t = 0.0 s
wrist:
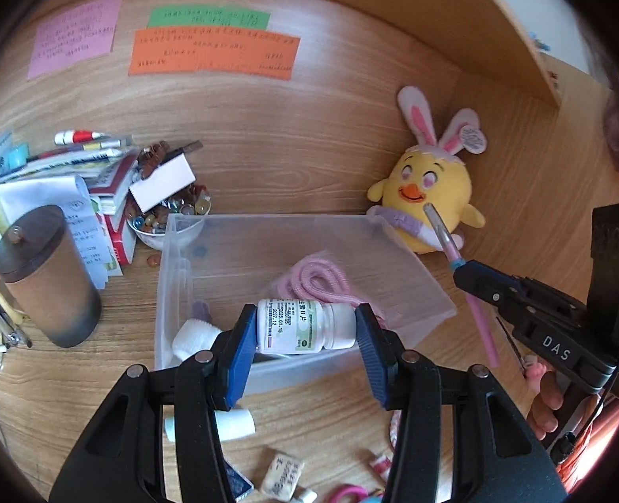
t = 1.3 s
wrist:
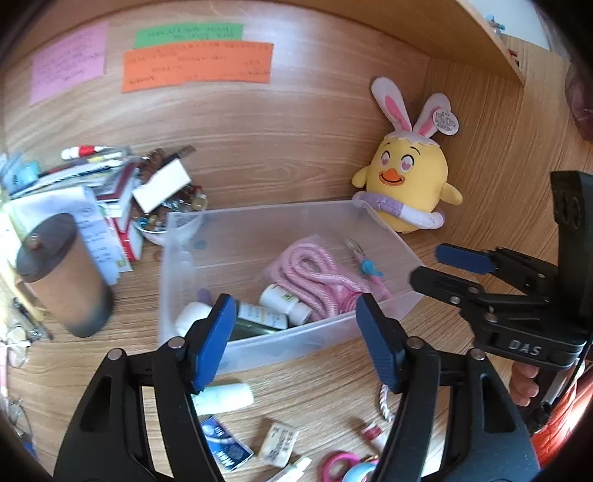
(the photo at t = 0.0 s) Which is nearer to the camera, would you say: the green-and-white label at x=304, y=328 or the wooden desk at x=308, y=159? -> green-and-white label
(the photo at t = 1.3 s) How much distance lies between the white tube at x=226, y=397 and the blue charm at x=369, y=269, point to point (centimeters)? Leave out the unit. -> 23.0
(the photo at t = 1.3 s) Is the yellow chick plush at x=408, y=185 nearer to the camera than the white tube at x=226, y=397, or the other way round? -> white tube
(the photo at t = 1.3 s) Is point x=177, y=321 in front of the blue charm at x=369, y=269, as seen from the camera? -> Yes
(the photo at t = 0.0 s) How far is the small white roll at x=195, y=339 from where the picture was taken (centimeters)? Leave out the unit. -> 13.6
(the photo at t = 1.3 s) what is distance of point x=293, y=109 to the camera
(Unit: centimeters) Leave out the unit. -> 30.8
